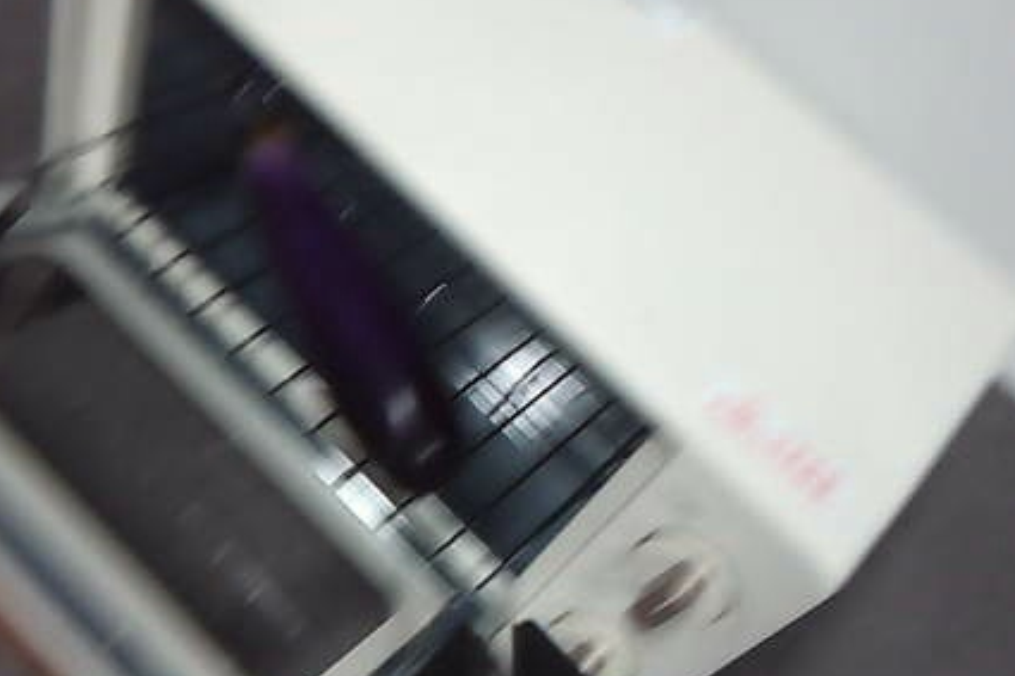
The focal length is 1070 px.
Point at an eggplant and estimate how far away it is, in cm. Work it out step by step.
Position in the image: (368, 354)
Endpoints: (246, 151), (443, 478)
Size in the image = sqrt((443 - 246)^2 + (478 - 151)^2) = 382 px
Real size: about 16.7 cm
Distance from the camera = focal length * real size / size in the image = 1070 * 16.7 / 382 = 46.8 cm
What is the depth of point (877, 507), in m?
0.348
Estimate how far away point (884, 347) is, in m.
0.398
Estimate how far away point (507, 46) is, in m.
0.414
